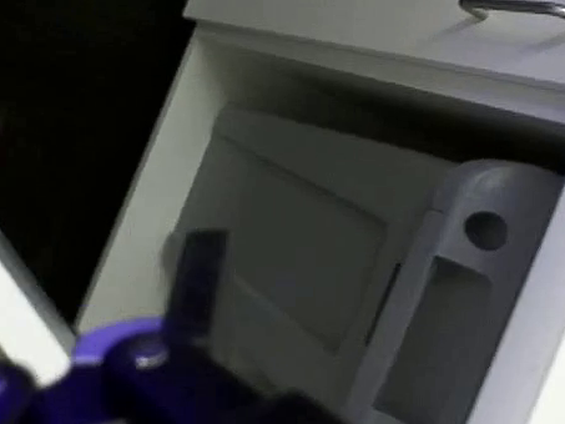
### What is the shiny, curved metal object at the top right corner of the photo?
It is a metal handle.

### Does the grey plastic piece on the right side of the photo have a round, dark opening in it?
Yes, it does.

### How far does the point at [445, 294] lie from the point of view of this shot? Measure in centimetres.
From where the picture was taken, the point at [445, 294] is about 65.9 cm away.

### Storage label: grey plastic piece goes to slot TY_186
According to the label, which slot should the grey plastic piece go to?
Slot TY_186

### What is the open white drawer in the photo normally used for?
It is normally used for storing things.

